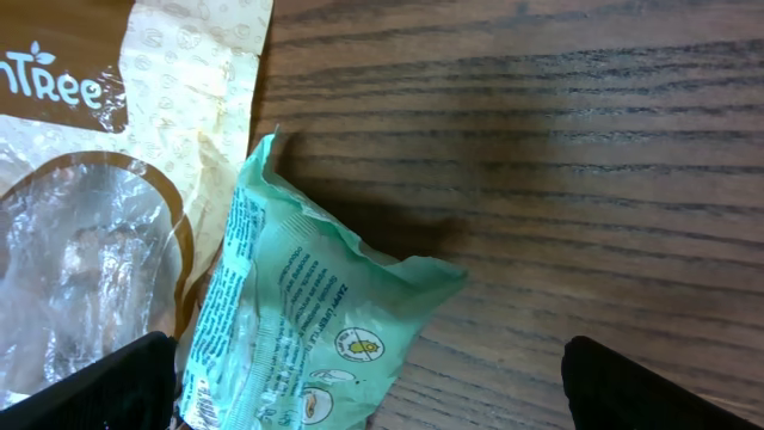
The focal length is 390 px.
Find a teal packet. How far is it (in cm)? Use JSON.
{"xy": [319, 306], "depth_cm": 9.9}
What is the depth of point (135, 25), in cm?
12.7
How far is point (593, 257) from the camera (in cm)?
11.4
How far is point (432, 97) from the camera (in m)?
0.122
